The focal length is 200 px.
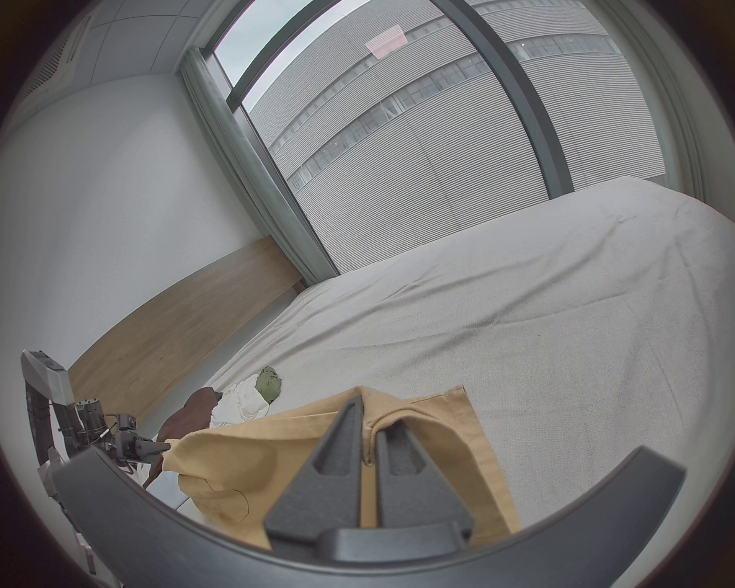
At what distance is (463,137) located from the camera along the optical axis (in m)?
0.716

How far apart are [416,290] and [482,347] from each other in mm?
280

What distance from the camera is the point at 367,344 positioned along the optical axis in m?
0.421

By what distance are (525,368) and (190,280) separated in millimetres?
1287

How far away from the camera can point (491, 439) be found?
151mm

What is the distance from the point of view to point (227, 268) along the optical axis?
1.000 meters

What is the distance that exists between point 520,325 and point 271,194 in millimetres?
1342

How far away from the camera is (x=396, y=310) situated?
1.578 feet

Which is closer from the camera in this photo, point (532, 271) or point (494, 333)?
point (494, 333)

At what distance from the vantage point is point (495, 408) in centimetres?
17.6

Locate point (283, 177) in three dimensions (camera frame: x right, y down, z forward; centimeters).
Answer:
(-57.1, -80.3, 118.3)

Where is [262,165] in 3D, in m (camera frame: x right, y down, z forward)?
(-0.666, -0.822, 1.032)

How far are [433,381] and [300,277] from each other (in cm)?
129.1

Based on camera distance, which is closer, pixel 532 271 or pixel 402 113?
pixel 532 271

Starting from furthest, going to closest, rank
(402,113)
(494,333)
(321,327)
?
1. (402,113)
2. (321,327)
3. (494,333)

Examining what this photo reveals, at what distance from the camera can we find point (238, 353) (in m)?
0.843

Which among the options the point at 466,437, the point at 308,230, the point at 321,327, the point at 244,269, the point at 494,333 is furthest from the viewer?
the point at 308,230

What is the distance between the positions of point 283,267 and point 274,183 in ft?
1.826

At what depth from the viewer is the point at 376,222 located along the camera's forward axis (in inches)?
43.41

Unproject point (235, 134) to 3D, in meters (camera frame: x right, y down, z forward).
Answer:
(-0.856, -1.043, 0.919)

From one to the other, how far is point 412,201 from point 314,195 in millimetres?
627

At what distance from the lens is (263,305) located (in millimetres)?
1120

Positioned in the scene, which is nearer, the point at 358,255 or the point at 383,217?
the point at 383,217
